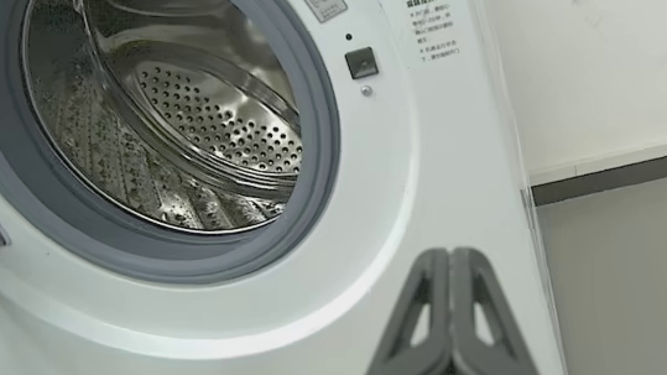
The point at column 151, row 150 — depth?
[A] 164.7 centimetres [B] 476.7 centimetres [C] 96.8 centimetres [D] 280.2 centimetres
[C]
Hey, which is nearer the camera, the point at column 608, row 145 or the point at column 151, row 285?
[A] the point at column 608, row 145 [B] the point at column 151, row 285
[B]
How far is the point at column 131, row 166 from the point at column 400, row 151?
[A] 36.0 centimetres [B] 52.6 centimetres
[B]
distance from the point at column 558, row 363 to the point at column 151, row 285?
[A] 9.3 centimetres [B] 19.7 centimetres [C] 41.6 centimetres [D] 88.0 centimetres
[C]
Estimate the real-world distance between the point at column 178, row 73 and the point at column 151, row 150.
[A] 24.2 centimetres [B] 6.0 centimetres [C] 12.1 centimetres [D] 48.5 centimetres
[C]
